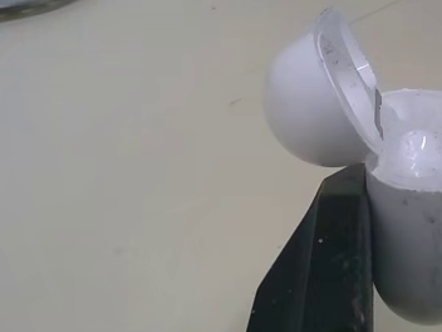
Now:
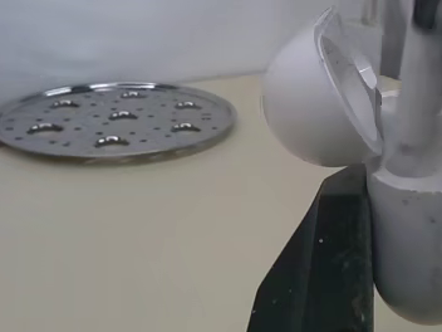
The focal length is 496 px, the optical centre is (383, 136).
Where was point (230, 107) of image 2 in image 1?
out of view
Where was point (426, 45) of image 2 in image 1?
moved
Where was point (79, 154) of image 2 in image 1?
out of view
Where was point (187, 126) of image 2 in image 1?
out of view
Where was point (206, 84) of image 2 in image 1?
out of view
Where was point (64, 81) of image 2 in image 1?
out of view
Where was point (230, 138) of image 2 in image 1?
out of view
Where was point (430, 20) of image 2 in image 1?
moved
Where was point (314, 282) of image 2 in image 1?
on the gripper
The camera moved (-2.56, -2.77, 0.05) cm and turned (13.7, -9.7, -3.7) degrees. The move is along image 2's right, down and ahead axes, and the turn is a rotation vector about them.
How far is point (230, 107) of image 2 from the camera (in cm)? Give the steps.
In image 1: out of view, so can't triangulate
Depth: about 51.9 cm
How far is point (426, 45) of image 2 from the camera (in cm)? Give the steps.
In image 1: it moved, so can't triangulate
Depth: about 6.1 cm
